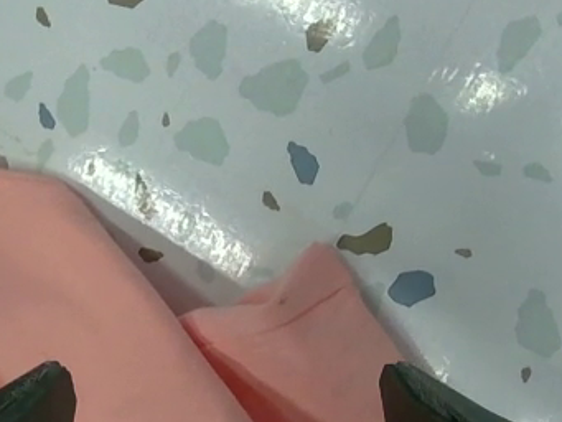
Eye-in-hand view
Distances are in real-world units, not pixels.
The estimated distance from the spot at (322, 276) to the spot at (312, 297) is 9 millimeters.
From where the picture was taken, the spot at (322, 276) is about 216 millimeters away.
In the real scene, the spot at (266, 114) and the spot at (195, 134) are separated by 28 millimeters, point to point.
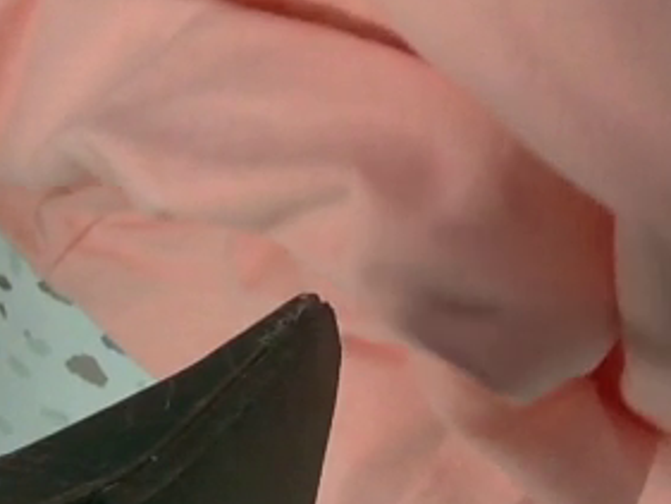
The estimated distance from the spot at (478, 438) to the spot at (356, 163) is 57 millimeters.
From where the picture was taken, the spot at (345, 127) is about 171 millimeters away.
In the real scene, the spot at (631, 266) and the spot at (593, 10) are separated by 42 millimeters, point to point.
